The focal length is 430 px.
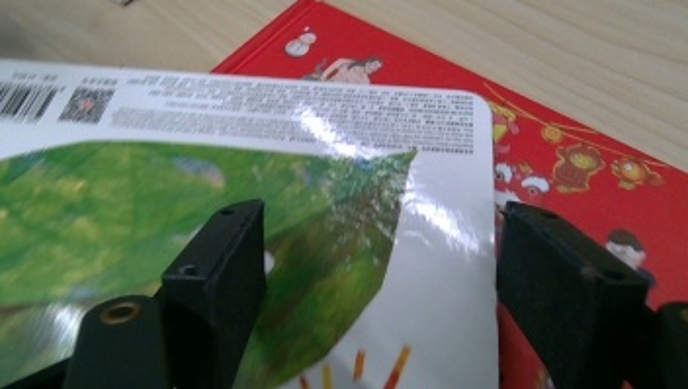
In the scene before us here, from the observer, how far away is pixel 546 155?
132 millimetres

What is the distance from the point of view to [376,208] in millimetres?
102

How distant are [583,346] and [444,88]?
4.06 inches

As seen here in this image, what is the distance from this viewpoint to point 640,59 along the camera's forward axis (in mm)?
163

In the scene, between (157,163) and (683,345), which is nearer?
(683,345)

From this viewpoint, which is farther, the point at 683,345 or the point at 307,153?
the point at 307,153

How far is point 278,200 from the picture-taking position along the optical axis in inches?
4.06

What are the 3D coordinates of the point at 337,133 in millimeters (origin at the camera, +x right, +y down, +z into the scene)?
(-2, -17, 120)

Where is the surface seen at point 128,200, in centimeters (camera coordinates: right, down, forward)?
(-6.1, 0.2, 11.9)

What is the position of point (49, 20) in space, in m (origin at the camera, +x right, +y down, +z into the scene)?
(-0.144, -0.085, 0.206)

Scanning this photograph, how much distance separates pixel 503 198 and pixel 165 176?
0.097m

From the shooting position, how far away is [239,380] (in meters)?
0.083

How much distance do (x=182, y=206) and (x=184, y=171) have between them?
0.010 meters

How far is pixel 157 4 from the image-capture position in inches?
8.05

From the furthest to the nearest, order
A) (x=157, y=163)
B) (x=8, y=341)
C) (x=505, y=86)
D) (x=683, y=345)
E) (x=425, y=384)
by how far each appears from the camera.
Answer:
(x=505, y=86), (x=157, y=163), (x=8, y=341), (x=425, y=384), (x=683, y=345)

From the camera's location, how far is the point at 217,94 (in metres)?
0.132

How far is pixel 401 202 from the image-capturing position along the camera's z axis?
0.102 meters

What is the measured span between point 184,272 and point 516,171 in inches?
4.06

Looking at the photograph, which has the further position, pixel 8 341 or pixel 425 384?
pixel 8 341

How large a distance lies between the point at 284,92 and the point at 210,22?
0.283 feet

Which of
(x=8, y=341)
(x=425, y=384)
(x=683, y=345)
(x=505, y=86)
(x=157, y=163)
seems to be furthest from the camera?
(x=505, y=86)

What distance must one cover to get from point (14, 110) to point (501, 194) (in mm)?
157

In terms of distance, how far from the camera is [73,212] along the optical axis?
0.118 metres
